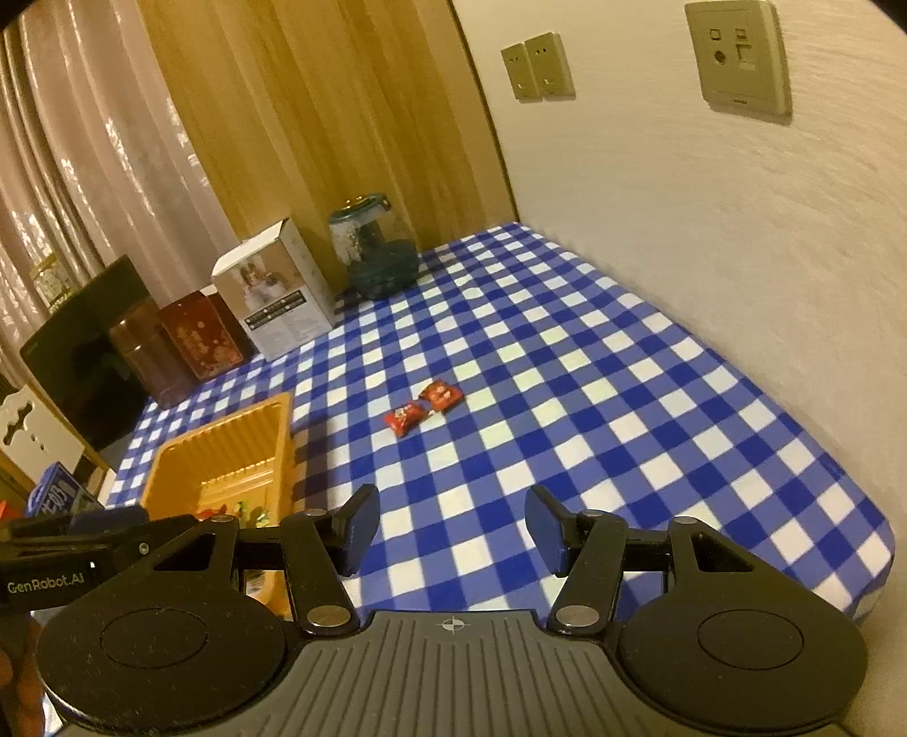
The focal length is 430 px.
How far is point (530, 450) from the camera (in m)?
0.376
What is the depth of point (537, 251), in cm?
66.5
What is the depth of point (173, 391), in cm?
67.6
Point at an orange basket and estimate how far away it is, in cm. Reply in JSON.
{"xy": [237, 459], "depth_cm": 48.6}
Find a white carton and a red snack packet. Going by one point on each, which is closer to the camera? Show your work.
White carton: at (269, 280), depth ≈ 60.4 cm
Red snack packet: at (404, 418), depth ≈ 44.3 cm
Depths: 44.3 < 60.4
Closer: red snack packet
